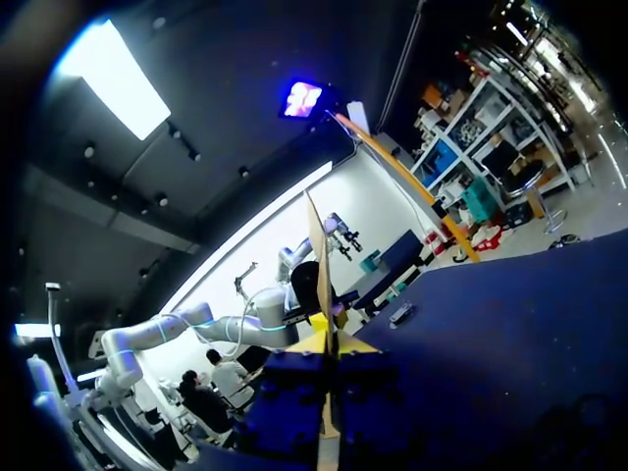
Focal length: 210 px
Q: What's the range from the camera to the surface at (x=422, y=264)?
A: 1.48 metres
Q: How much is the distance from the surface at (x=480, y=245) to the surface at (x=215, y=299)?
A: 4.14 metres
Q: depth check: the surface at (x=219, y=135) vs the surface at (x=453, y=277), which is farther
A: the surface at (x=219, y=135)
Q: Which is at less depth: the surface at (x=154, y=222) or the surface at (x=366, y=150)?
A: the surface at (x=154, y=222)
